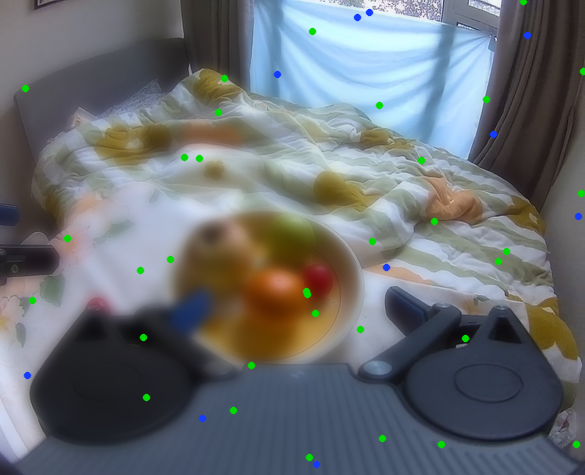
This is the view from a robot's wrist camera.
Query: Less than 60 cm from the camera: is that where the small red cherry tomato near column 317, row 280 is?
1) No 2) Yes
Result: 2) Yes
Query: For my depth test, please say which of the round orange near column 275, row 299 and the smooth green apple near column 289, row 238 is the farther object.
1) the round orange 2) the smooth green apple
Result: 2) the smooth green apple
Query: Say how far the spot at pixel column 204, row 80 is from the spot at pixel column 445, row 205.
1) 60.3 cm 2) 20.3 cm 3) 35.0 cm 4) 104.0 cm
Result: 4) 104.0 cm
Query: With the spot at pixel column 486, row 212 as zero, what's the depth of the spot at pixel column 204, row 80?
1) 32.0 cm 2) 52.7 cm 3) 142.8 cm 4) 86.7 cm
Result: 1) 32.0 cm
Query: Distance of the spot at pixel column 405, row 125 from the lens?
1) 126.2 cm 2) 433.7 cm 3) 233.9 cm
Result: 1) 126.2 cm
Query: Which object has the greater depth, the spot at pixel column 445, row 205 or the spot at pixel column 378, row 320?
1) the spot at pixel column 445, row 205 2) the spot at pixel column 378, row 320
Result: 1) the spot at pixel column 445, row 205
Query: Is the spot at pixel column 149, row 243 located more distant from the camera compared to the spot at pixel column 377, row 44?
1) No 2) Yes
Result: 1) No
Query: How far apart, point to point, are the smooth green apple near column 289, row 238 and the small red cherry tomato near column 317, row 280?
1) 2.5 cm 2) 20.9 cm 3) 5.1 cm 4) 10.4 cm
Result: 3) 5.1 cm
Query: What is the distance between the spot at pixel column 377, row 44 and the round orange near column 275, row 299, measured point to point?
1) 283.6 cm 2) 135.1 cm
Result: 2) 135.1 cm
